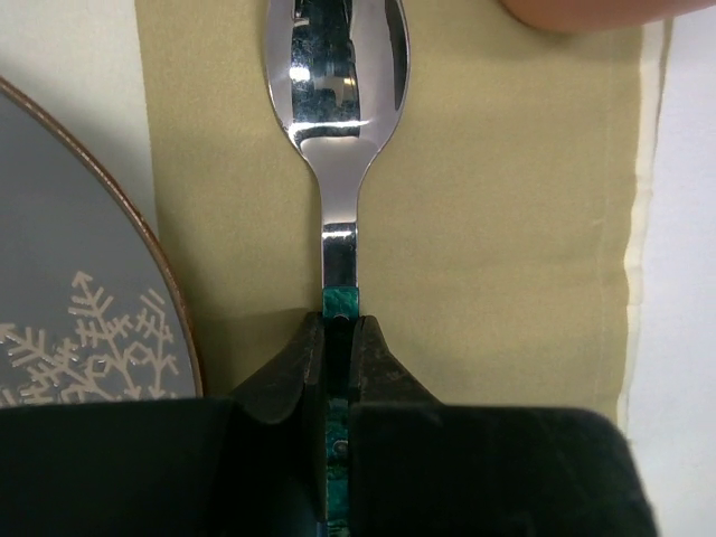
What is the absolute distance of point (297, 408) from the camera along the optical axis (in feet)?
0.235

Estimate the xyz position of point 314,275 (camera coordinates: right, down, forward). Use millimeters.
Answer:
(-16, 0, 147)

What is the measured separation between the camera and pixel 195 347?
0.122m

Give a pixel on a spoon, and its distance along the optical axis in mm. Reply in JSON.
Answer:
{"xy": [336, 67], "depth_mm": 114}

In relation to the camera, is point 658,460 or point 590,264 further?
point 658,460

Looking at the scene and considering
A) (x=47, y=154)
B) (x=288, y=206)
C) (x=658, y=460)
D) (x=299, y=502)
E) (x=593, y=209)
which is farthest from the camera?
(x=658, y=460)

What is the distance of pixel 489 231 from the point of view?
6.43 inches

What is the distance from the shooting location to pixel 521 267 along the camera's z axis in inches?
6.70

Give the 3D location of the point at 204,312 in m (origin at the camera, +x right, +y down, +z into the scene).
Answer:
(-0.050, 0.012, 0.138)

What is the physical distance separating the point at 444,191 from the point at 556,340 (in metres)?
0.081

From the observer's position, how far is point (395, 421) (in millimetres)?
33

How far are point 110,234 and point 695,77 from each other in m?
0.228

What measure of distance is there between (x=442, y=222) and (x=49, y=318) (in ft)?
0.414

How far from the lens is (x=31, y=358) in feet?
0.405

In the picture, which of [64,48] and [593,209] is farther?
[593,209]

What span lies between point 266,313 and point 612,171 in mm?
146

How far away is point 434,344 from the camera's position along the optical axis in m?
0.165

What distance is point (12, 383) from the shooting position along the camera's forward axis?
12.3cm
